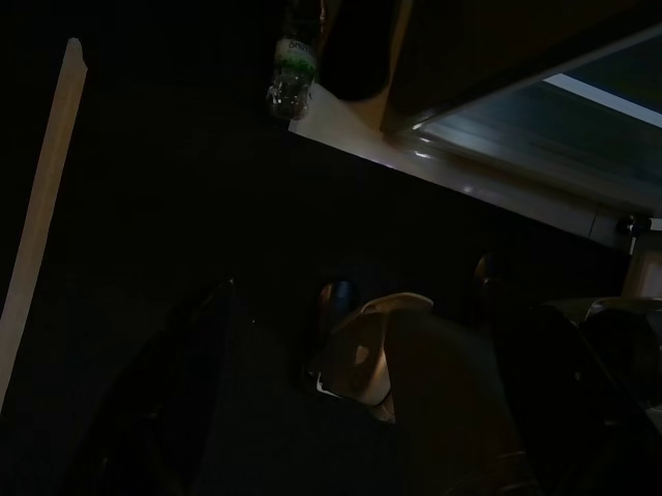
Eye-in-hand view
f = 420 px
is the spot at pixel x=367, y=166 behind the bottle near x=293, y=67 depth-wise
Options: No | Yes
Yes
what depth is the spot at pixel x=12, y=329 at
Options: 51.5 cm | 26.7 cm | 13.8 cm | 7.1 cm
51.5 cm
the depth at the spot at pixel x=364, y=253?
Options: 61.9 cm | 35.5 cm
61.9 cm
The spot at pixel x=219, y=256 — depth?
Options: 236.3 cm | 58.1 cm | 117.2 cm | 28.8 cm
58.1 cm
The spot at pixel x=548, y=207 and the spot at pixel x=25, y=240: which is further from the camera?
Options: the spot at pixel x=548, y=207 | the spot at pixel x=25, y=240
the spot at pixel x=548, y=207
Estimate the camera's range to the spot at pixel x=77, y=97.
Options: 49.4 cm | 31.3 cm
49.4 cm
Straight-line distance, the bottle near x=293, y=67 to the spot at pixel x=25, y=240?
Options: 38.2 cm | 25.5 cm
38.2 cm
